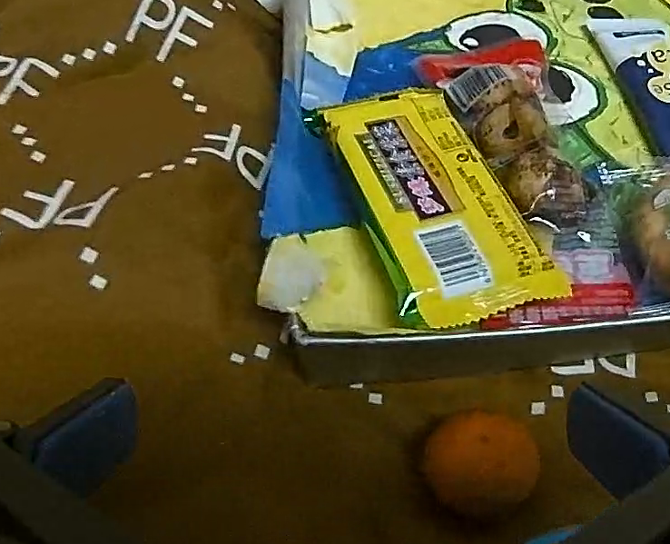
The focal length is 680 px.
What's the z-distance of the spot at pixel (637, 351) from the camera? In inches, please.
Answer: Roughly 8.4 in.
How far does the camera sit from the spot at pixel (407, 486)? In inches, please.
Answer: Approximately 7.4 in.
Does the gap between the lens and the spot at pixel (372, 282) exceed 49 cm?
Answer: no
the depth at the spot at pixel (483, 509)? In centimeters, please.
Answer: The spot at pixel (483, 509) sits about 17.7 cm away.
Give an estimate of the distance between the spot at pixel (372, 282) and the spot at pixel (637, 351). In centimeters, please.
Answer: Close to 9.6 cm.
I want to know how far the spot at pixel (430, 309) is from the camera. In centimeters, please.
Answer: It's about 19.8 cm away.
